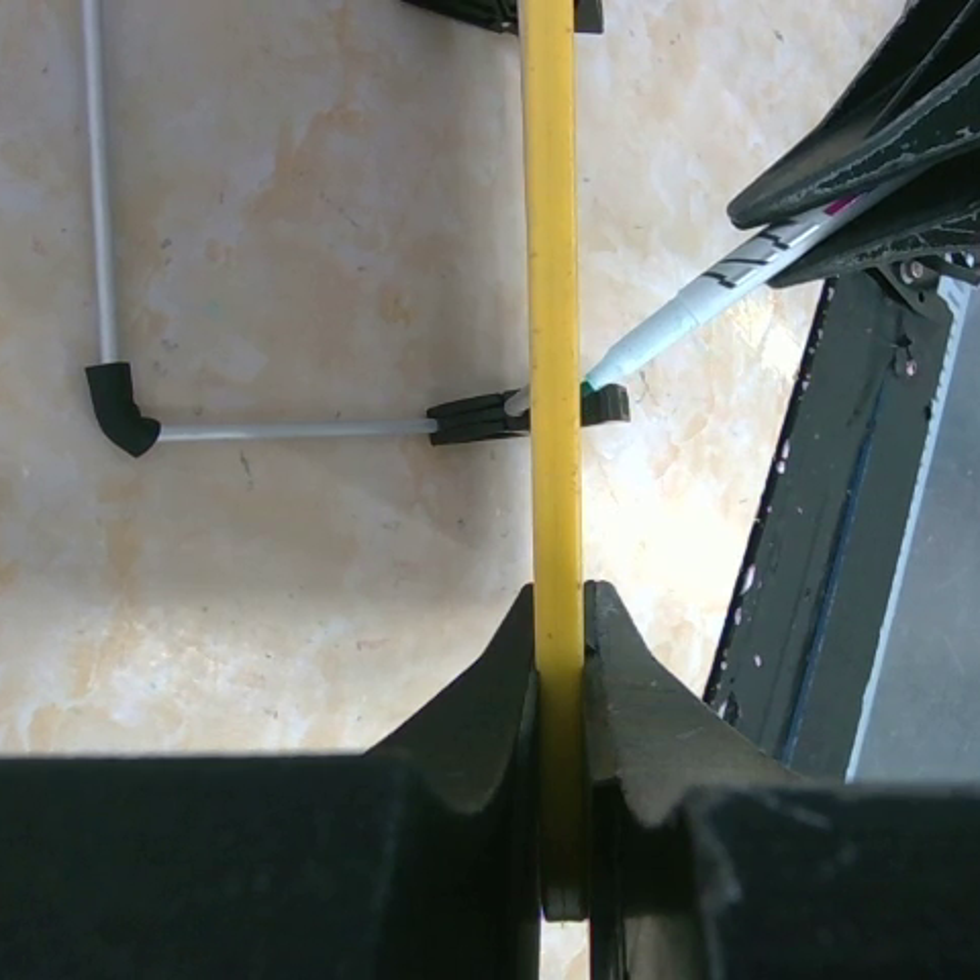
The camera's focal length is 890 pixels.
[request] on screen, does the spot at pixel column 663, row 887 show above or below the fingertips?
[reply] below
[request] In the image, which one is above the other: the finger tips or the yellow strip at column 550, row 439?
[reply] the yellow strip at column 550, row 439
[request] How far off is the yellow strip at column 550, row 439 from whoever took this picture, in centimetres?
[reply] 10.4
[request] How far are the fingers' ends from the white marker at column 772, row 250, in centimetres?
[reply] 10.1
